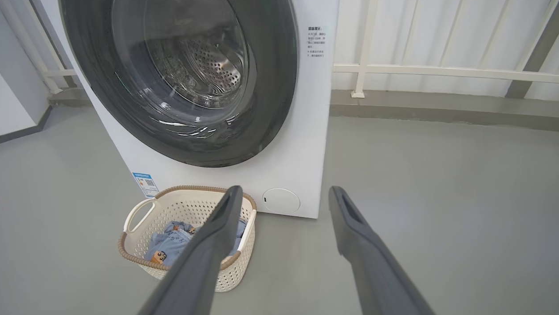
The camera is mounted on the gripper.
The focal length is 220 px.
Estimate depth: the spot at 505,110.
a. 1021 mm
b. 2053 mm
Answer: a.
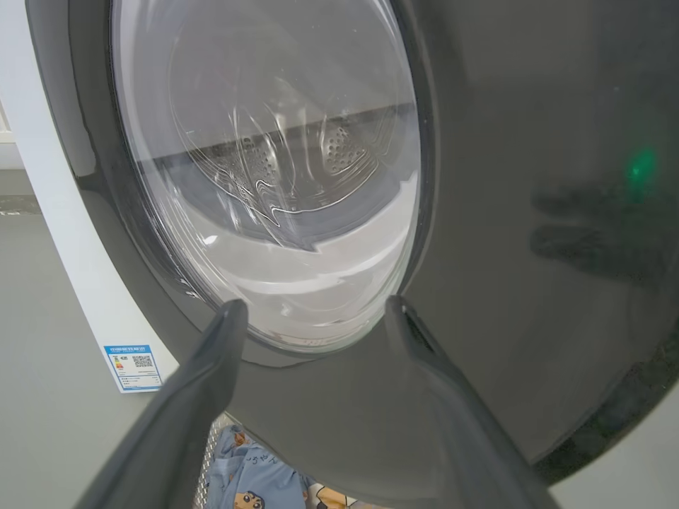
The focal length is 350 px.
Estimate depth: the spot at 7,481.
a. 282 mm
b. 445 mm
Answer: b.
